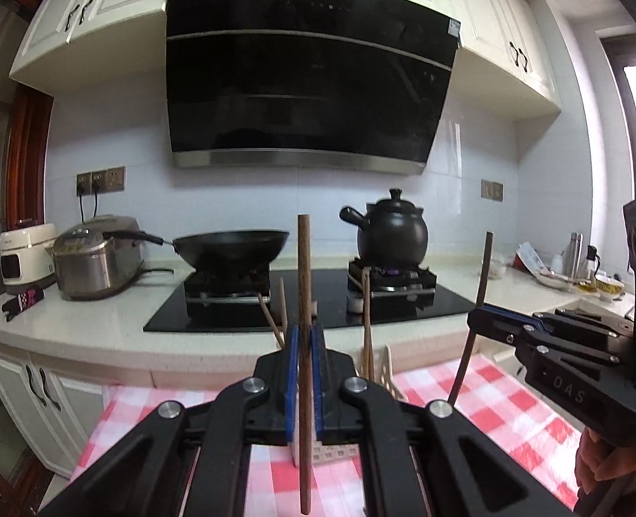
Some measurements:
Prompt: quick q: the wok at (231, 248) farther from cam than the red-checked tablecloth at (505, 399)?
Response: yes

Prompt: Looking at this photo, what's the depth of the black hob at (395, 305)? Report lengths in inches.
Response: approx. 25.1 inches

Prompt: How far into the scene is the kitchen counter at (84, 327), counting from the camera? Report lengths in inches.
Response: approx. 16.3 inches

Prompt: I'd like the distance from the camera to the rice cooker at (93, 261). Report lengths in inches.
Response: approx. 21.1 inches

